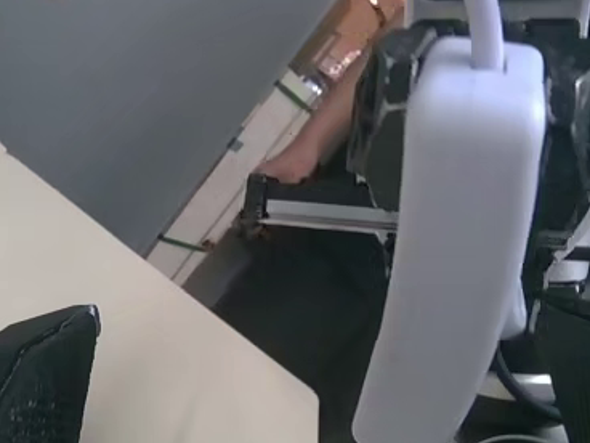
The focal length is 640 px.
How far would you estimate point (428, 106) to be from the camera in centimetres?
6.6

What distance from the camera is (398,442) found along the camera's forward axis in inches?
3.50

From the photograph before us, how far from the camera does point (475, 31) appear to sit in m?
0.069

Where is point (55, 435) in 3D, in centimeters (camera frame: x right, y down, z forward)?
(-3.1, 2.8, 7.9)

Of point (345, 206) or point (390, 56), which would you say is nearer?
point (390, 56)

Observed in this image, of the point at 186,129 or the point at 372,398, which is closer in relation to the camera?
the point at 372,398

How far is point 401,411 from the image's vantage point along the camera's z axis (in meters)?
0.085

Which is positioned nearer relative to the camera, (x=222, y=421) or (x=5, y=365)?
(x=5, y=365)

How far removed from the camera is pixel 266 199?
16.1 centimetres

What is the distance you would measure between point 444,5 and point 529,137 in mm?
112

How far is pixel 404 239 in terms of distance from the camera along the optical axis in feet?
0.234

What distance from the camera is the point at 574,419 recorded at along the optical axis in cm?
8.9

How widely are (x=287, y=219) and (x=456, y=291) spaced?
0.303 ft

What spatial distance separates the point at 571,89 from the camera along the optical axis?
0.073m

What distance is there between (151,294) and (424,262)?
1.650ft

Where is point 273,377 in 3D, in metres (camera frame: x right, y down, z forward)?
(-0.020, 0.146, 0.580)

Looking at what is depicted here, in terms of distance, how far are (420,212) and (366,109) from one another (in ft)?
0.074

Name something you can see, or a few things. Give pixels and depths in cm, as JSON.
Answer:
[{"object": "switch", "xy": [451, 238], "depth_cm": 7.0}]
